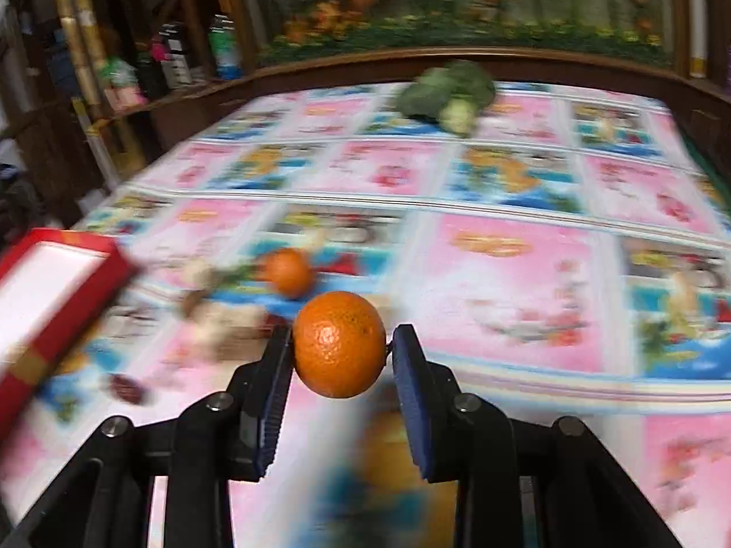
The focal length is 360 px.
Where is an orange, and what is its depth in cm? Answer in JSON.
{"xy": [339, 334], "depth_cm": 10.4}
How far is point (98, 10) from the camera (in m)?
1.397
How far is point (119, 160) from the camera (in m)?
1.949
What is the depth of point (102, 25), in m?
1.470
